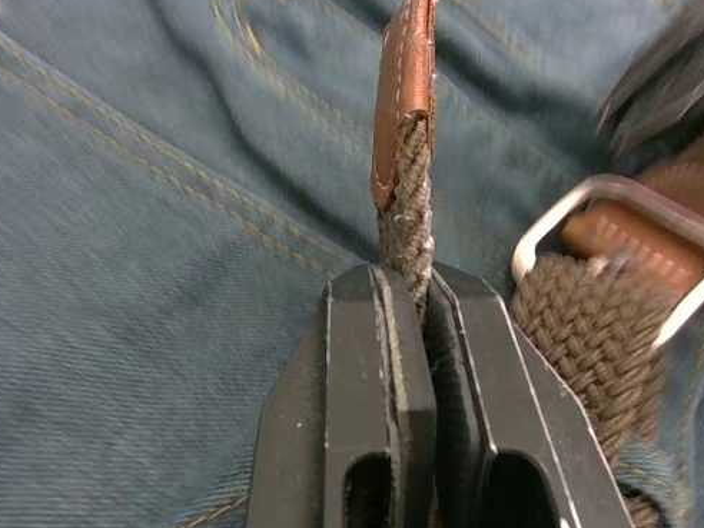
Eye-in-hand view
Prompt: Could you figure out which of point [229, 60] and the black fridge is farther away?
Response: not in this picture

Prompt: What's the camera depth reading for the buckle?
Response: approximately 13.8 centimeters

